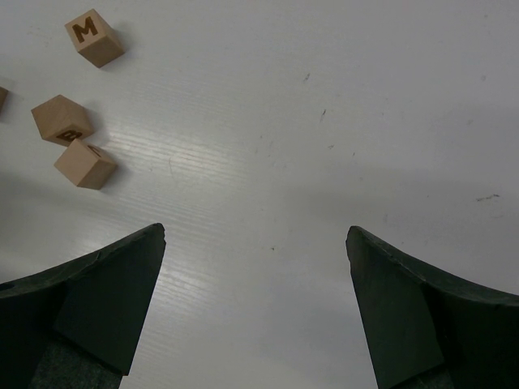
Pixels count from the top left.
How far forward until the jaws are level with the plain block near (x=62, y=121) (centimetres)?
Around 13.3 cm to go.
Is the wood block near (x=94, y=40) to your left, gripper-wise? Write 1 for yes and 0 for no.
1
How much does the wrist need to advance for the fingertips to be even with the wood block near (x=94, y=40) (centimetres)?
The wood block near (x=94, y=40): 18.8 cm.
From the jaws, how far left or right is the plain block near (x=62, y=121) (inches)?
Estimate: 6.6 in to the left.
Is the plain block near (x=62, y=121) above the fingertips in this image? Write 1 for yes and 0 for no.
1.
